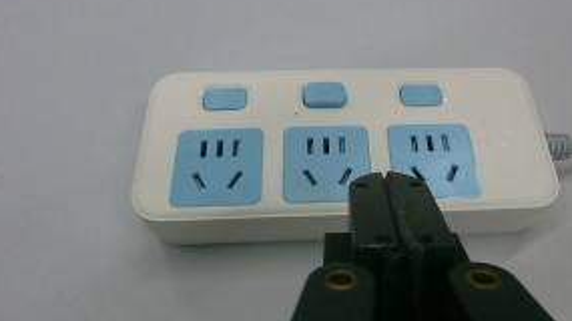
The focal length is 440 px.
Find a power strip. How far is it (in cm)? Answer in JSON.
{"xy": [261, 139], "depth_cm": 17.5}
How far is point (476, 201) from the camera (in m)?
0.168
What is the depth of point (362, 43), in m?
0.243
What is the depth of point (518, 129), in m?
0.186
